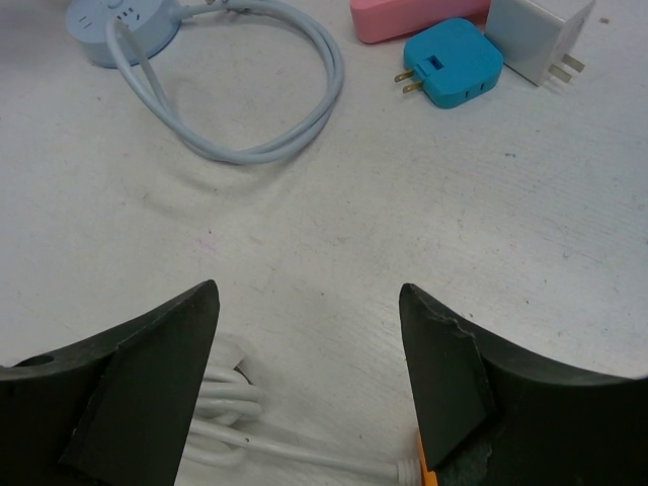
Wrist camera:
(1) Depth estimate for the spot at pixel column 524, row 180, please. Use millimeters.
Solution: Around 262 millimeters
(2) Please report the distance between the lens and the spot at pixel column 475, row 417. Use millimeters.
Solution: Around 75 millimeters
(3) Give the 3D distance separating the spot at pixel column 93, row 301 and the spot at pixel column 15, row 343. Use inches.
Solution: Around 2.5 inches
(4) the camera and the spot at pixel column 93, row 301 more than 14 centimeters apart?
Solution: Yes
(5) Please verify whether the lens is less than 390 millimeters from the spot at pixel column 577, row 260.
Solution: Yes
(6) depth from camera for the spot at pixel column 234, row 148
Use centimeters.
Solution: Around 31.2 centimeters
